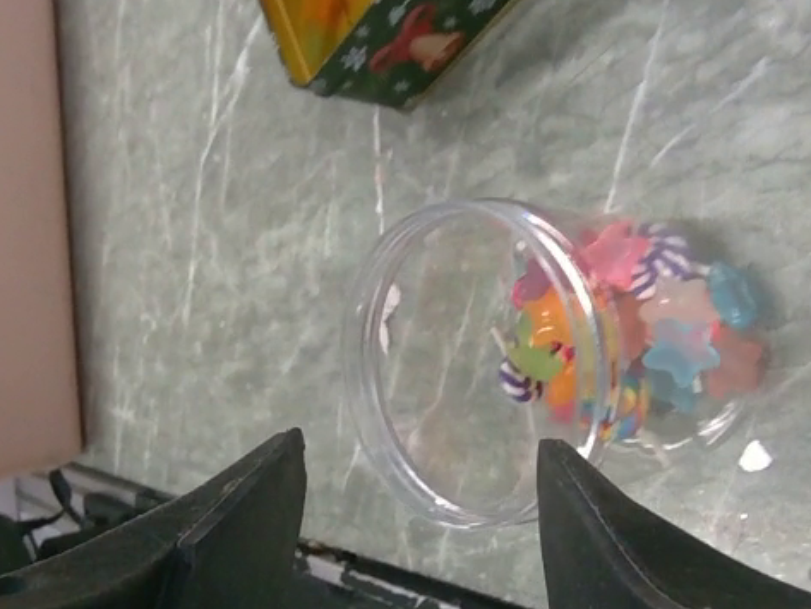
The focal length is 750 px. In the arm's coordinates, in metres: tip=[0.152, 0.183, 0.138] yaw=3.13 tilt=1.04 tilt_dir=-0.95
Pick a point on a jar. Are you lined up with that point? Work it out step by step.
Jar: at (551, 323)
Spot straight below the gripper: (706, 389)
Offset right in the image ≈ -0.046 m
Offset up in the image ≈ 0.019 m
Image right, in the arm's axes = (cos(yaw), sin(yaw)) = (cos(3.13), sin(3.13)) = (-1.000, 0.012)
Image up, in the arm's axes = (-sin(yaw), cos(yaw)) = (-0.012, -1.000)
Move = offset right × image right + offset up × image up = -0.046 × (-1.000, 0.012) + 0.019 × (-0.012, -1.000) = (0.046, -0.020) m
New position = tip + move = (0.152, 0.183) + (0.046, -0.020) = (0.198, 0.163) m
Distance to move = √(0.046² + (-0.020)²) = 0.050 m
Lined up (within 0.02 m)? 0.050 ≥ 0.02, so no
